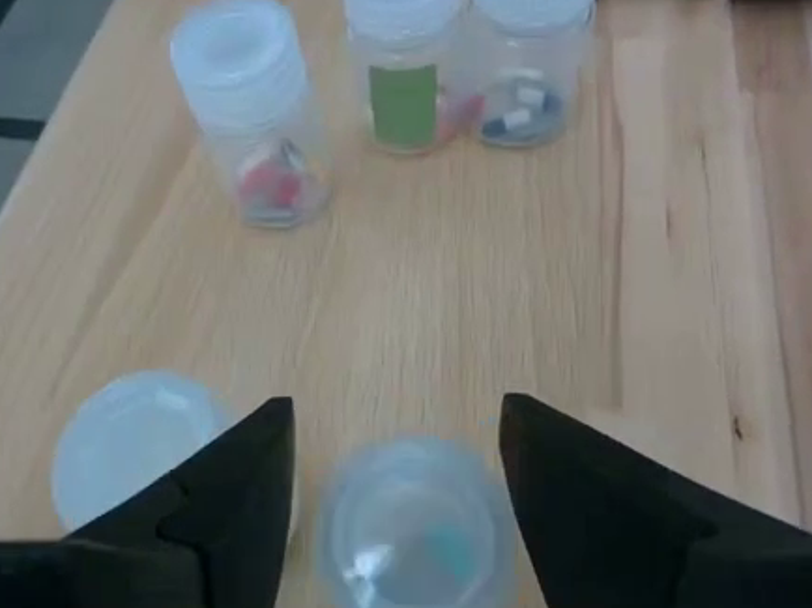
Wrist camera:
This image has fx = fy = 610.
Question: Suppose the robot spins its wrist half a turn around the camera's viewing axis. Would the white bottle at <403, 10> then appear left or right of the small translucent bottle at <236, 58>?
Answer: left

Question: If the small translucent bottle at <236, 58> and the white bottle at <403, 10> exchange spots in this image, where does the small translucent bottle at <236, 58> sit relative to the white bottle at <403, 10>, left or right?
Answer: right

